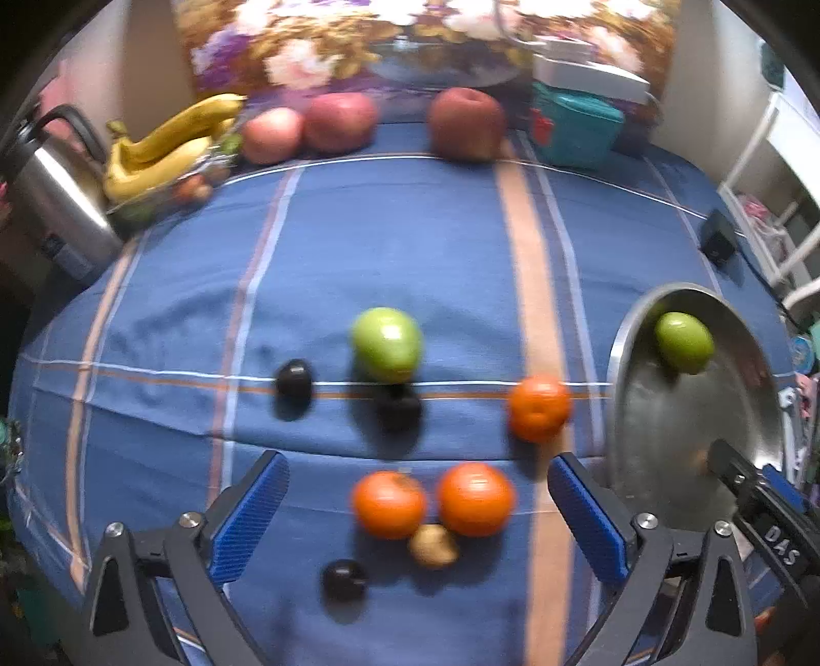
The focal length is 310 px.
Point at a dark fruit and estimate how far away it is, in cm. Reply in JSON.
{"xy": [343, 577], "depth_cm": 13.1}
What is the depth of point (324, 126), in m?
0.23
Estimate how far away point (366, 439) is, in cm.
17.3
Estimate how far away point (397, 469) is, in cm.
16.6
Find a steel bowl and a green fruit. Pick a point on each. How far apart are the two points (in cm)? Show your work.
Steel bowl: at (664, 417), depth ≈ 17.0 cm
Green fruit: at (385, 336), depth ≈ 15.2 cm
Offset across the image ≈ 20.0 cm
Depth offset = 17.0 − 15.2 = 1.8 cm
Straight-line distance = √(offset across the image² + depth offset²) = √(20.0² + 1.8²) = 20.1 cm
